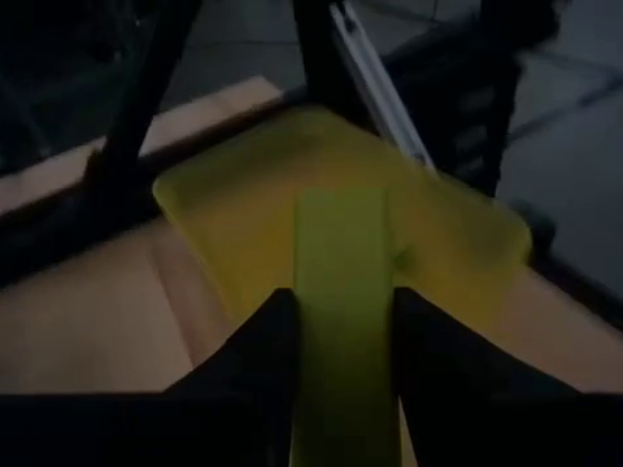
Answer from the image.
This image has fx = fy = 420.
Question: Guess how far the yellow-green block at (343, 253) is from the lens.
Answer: 97 mm.

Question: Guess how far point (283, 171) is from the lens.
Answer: 286 mm.

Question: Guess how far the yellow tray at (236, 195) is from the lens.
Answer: 269 mm.

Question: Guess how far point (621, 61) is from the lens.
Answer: 1693 mm.

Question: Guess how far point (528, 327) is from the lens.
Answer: 218 mm.

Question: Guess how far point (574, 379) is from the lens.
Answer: 195 mm.

